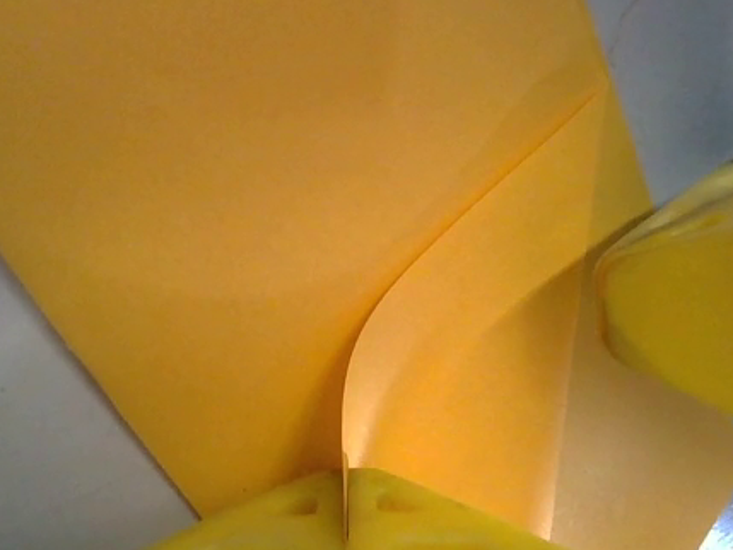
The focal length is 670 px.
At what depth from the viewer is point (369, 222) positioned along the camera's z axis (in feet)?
0.31

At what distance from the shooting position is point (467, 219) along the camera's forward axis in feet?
0.34

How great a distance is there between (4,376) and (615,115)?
4.24 inches

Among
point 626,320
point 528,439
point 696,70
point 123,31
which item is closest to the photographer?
point 123,31

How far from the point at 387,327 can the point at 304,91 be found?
1.35 inches

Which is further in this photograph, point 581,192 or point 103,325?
point 581,192

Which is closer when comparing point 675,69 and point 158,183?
point 158,183

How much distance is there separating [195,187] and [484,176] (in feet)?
0.16

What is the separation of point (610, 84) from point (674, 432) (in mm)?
74

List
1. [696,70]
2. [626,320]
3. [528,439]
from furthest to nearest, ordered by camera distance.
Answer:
[696,70], [528,439], [626,320]

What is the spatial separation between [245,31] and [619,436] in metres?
0.10

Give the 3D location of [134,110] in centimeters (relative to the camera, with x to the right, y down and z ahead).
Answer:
(-2.6, -1.9, 7.4)

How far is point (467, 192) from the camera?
0.343 feet

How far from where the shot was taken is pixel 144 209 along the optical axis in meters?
0.08

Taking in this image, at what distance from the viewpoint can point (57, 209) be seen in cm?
7.0

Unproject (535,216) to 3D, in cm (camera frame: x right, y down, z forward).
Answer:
(2.8, -1.0, 11.4)

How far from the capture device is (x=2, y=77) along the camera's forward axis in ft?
0.22

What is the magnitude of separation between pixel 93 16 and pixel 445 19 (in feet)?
0.17

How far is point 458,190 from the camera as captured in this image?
0.10 m

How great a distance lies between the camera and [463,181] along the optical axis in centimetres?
10.4

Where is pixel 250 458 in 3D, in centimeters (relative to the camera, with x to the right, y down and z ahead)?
(-1.5, 2.4, 8.7)

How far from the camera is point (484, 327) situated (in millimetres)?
107

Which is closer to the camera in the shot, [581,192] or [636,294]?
[636,294]
